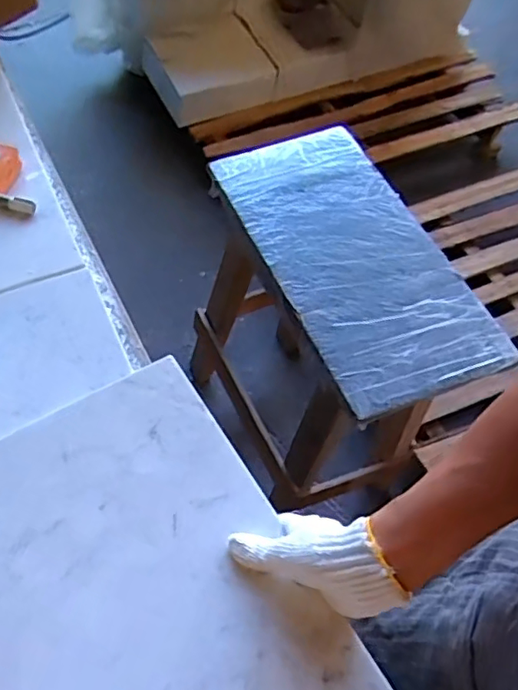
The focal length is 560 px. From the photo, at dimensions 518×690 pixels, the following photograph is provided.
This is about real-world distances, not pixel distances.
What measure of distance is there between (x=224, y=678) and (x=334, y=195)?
2.418 ft

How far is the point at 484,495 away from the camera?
0.386 metres

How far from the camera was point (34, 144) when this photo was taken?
723mm

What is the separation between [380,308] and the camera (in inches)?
33.11

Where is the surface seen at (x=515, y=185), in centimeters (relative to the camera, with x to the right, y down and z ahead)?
(65.8, -41.4, 165.5)

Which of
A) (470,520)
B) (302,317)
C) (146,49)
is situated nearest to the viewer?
(470,520)

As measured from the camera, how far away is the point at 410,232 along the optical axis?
2.978 ft

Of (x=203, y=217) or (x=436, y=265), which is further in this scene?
(x=203, y=217)

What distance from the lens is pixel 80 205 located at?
1742mm

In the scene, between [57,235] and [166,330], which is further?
[166,330]

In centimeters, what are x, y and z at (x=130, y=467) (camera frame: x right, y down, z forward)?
(-11.8, 11.2, 49.2)

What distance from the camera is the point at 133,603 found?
429 millimetres

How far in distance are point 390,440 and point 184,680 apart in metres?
0.763

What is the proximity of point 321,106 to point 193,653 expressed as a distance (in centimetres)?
170.0

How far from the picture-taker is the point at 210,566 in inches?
17.81

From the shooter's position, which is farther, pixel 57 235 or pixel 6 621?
pixel 57 235

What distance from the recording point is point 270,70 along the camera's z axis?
5.835 feet

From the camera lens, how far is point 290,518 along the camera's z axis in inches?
19.32

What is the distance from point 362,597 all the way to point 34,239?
50.9cm

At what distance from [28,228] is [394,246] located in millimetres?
532

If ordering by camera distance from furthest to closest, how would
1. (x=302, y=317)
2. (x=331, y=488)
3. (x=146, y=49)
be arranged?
(x=146, y=49) → (x=331, y=488) → (x=302, y=317)

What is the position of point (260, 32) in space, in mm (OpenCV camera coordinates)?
(-13, -934, 1790)

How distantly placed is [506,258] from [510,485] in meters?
1.301
